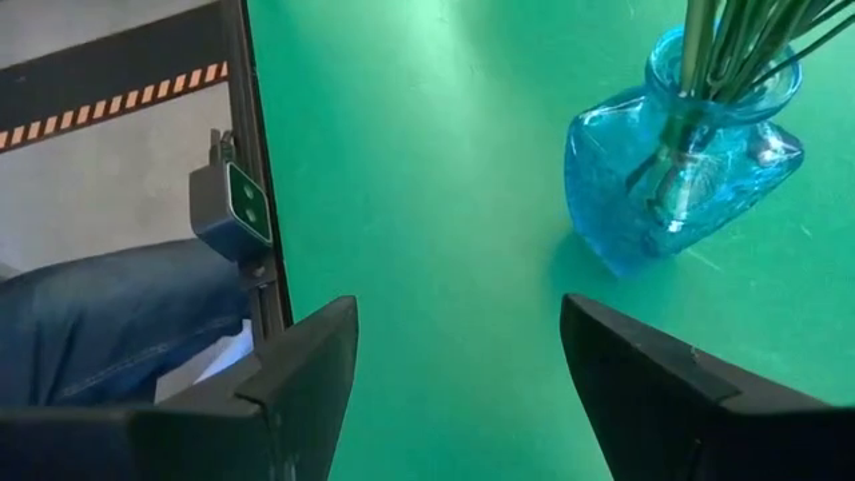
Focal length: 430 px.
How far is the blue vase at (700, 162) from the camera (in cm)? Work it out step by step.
Physical size ≈ 6.9 cm
Opposite edges: (632, 88), (744, 210)
Apparent size = √((744 − 632)² + (210 − 88)²) = 166 px
Depth = focal length × physical size / apparent size = 430 × 6.9 / 166 = 17.9 cm
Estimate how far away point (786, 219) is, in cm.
24.5
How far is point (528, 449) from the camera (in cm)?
21.1
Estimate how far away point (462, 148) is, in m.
0.299
